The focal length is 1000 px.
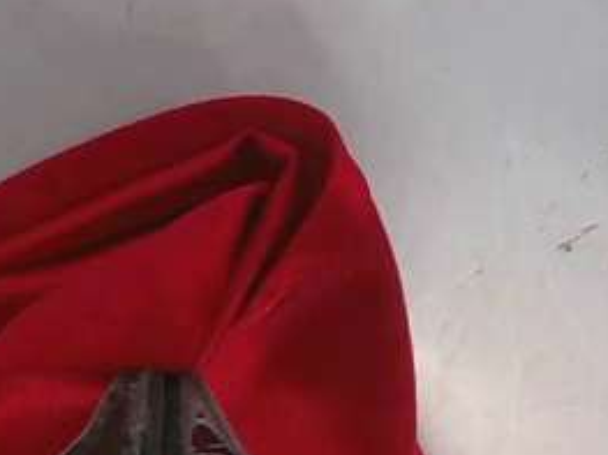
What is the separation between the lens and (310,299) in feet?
0.519

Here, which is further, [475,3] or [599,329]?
[599,329]

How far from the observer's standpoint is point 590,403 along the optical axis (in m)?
0.250

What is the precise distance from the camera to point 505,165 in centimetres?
20.4

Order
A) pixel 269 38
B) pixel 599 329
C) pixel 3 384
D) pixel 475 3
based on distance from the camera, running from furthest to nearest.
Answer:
pixel 599 329 → pixel 475 3 → pixel 269 38 → pixel 3 384

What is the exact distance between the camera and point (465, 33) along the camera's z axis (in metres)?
0.186

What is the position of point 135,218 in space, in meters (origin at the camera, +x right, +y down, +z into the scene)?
(-0.026, -0.001, 0.149)

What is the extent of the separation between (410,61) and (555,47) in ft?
0.113

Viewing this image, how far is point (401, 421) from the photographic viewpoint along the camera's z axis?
0.587ft

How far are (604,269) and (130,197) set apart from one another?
126mm

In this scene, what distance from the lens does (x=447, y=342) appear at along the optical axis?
0.705ft

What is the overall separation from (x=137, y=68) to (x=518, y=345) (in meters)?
0.115

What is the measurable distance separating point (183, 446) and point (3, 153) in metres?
0.063

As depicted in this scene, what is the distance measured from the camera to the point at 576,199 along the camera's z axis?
0.718 feet

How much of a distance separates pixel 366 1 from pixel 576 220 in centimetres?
7.7

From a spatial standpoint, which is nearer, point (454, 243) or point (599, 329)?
point (454, 243)

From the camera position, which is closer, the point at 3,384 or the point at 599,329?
the point at 3,384

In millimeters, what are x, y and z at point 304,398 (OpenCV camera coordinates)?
(0, 29, 165)

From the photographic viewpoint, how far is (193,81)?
16.0cm

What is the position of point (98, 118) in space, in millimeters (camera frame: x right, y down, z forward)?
(-32, -17, 154)

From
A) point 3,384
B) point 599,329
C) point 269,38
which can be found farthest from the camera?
point 599,329

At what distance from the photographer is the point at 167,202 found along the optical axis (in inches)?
5.94

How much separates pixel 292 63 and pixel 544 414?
118 millimetres
